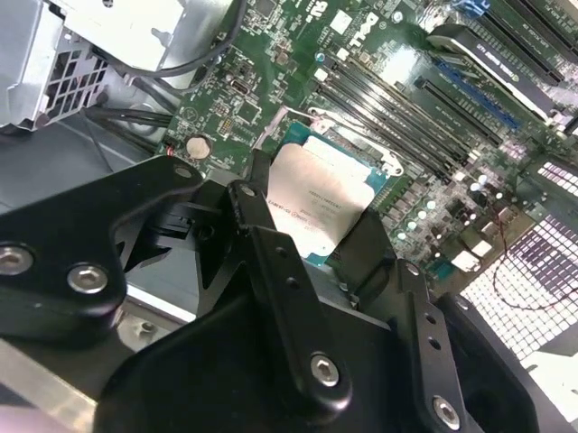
Question: What margin of depth does the spot at (264, 31) have over the spot at (165, 245)?
Answer: 17.2 cm farther.

Question: I'd like the distance from the camera to the spot at (314, 125).
Answer: Around 30.0 cm.

Question: What's the depth to the spot at (102, 229)?
Answer: It's roughly 7.2 cm from the lens.

Question: Is the distance from the camera to the spot at (410, 59) greater than the distance to the spot at (343, 175)? True or false?
Answer: true

Question: The spot at (264, 31) from the spot at (540, 350), distance?
Answer: About 31.4 cm.

Question: How far off is the spot at (540, 350) from whoever took this picture?
Answer: 25.6 cm, roughly.

Question: How far off is the spot at (165, 245) from the spot at (102, 229)?
Answer: Somewhere around 2.8 cm.

Question: I'm wondering how far the spot at (343, 175) is from the spot at (410, 59).
Answer: Just about 19.4 cm.

